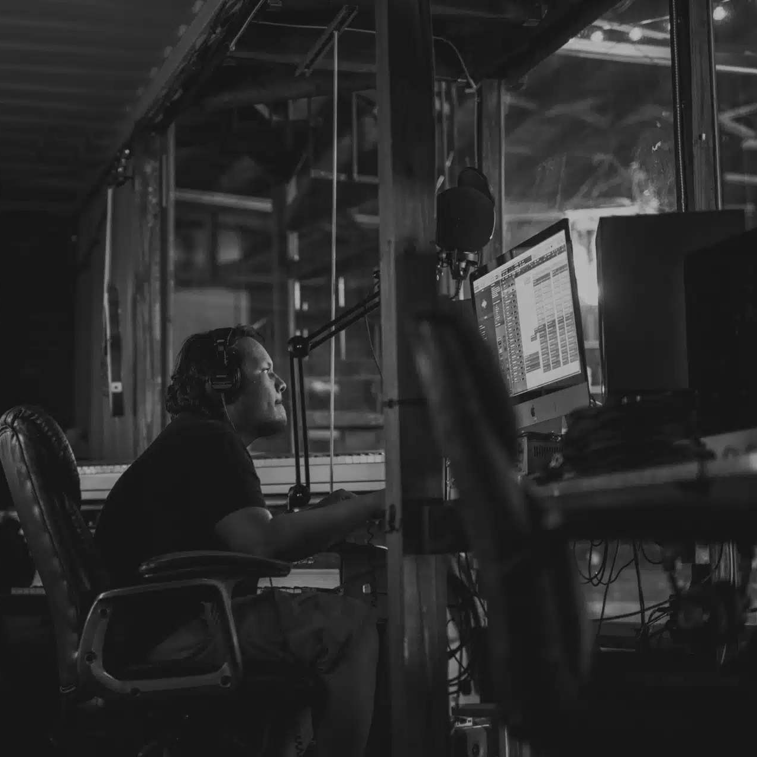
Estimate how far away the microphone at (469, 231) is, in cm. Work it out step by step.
Edges: (464, 167), (464, 279)
Actual span parallel to the image plane: about 26.6 cm
Span in the image = 279 - 167 = 112 px
Focal length: about 1090 px
Distance = focal length * actual span / span in the image = 1090 * 26.6 / 112 = 258.9 cm
